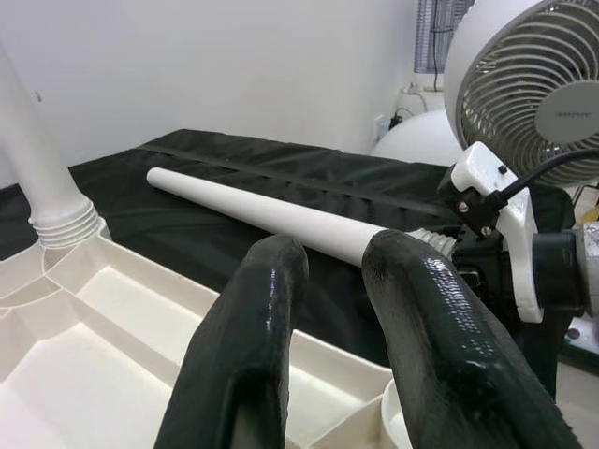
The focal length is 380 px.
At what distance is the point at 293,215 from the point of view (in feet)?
1.158

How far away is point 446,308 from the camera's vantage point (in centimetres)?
6.3

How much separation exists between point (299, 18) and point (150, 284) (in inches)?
29.36

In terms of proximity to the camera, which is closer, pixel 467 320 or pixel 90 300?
pixel 467 320

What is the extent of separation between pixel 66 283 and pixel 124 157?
1.112 feet

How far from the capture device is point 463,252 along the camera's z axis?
0.256m

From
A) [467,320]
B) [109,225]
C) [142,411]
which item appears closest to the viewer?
[467,320]

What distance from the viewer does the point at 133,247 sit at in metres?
0.391

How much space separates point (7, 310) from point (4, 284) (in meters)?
0.053

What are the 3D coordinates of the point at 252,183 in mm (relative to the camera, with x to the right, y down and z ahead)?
(-67, -55, 499)

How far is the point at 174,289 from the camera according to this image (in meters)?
0.305

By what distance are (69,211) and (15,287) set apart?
0.074m

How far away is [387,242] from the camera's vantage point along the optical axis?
3.47 inches

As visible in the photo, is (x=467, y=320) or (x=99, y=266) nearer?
(x=467, y=320)

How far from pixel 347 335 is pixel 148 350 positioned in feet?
0.434

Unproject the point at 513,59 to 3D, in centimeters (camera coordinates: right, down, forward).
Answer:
(23.1, -18.4, 41.7)

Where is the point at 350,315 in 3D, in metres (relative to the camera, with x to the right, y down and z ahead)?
(0.034, 0.064, 0.273)

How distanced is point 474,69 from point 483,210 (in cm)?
29.5

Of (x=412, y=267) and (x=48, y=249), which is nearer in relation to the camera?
(x=412, y=267)

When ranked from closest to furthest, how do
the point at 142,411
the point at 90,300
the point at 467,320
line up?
the point at 467,320 → the point at 142,411 → the point at 90,300

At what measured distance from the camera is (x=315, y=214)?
0.344 meters

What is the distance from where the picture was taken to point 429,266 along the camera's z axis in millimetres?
72

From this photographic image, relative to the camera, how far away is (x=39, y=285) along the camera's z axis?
0.299 m
